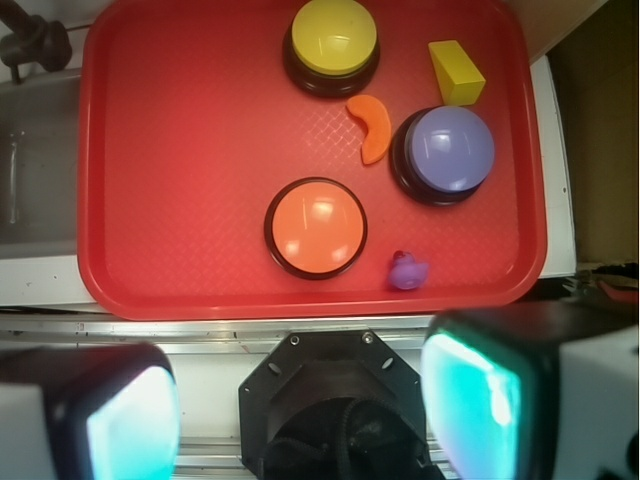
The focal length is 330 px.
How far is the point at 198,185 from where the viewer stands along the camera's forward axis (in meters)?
0.29

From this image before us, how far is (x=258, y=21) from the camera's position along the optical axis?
29.5 cm

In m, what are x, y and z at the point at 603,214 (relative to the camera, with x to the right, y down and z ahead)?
(0.265, -0.027, 0.269)

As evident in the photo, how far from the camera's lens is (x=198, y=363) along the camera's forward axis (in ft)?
0.91

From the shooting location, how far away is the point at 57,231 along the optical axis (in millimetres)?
285

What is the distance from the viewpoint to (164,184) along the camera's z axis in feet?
0.94

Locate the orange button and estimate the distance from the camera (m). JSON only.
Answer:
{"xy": [315, 228], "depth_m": 0.257}

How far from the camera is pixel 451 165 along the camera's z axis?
0.845ft

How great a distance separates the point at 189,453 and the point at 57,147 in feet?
0.98

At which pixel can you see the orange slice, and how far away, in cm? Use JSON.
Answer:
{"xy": [375, 128], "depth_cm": 28.5}

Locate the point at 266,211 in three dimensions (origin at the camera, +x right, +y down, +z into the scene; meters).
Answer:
(-0.033, -0.029, 0.288)

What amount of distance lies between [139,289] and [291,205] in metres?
0.15

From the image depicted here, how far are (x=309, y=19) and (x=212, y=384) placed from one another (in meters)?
0.32

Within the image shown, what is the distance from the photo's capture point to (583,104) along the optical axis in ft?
0.91

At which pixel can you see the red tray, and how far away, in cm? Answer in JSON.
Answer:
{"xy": [179, 200], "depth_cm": 28.7}

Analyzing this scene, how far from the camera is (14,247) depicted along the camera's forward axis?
11.14 inches

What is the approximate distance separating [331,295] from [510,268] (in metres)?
0.17
